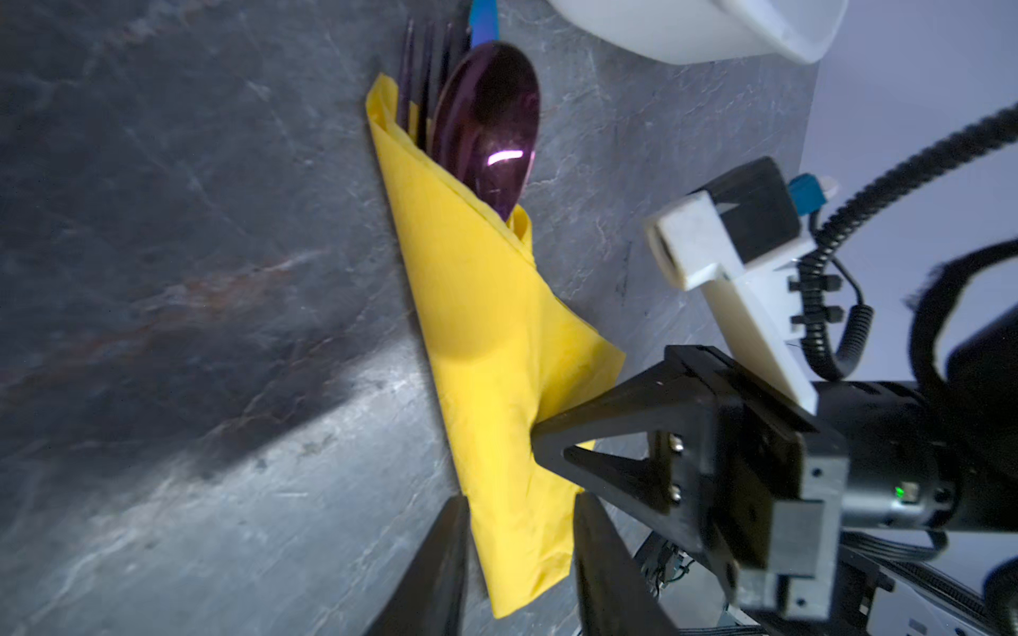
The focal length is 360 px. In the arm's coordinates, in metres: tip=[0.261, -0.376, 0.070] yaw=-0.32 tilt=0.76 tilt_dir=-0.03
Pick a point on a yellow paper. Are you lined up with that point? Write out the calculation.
Yellow paper: at (521, 361)
Spot straight below the gripper: (412, 430)
Offset right in the picture ≈ 0.040 m
Offset up in the picture ≈ 0.019 m
Picture right, in the arm's axes = (cos(yaw), sin(yaw)) = (cos(-0.32), sin(-0.32)) = (0.949, -0.315)
Picture up, in the arm's axes = (-sin(yaw), cos(yaw)) = (0.315, 0.949)
Move = offset right × picture right + offset up × picture up = 0.040 × (0.949, -0.315) + 0.019 × (0.315, 0.949) = (0.044, 0.005) m
Goal = tip + move = (0.261, -0.376) + (0.044, 0.005) = (0.305, -0.371) m
Distance to move = √(0.044² + 0.005²) = 0.044 m
Lined up (within 0.02 m)? 0.044 ≥ 0.02, so no
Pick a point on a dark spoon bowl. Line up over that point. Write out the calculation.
Dark spoon bowl: at (482, 144)
Spot straight below the gripper: (412, 430)
Offset right in the picture ≈ 0.017 m
Offset up in the picture ≈ 0.090 m
Picture right, in the arm's axes = (cos(yaw), sin(yaw)) = (cos(-0.32), sin(-0.32)) = (0.949, -0.315)
Picture up, in the arm's axes = (-sin(yaw), cos(yaw)) = (0.315, 0.949)
Move = offset right × picture right + offset up × picture up = 0.017 × (0.949, -0.315) + 0.090 × (0.315, 0.949) = (0.044, 0.080) m
Goal = tip + move = (0.261, -0.376) + (0.044, 0.080) = (0.305, -0.296) m
Distance to move = √(0.044² + 0.080²) = 0.091 m
Lined up before moving (within 0.02 m)? 0.091 ≥ 0.02, so no
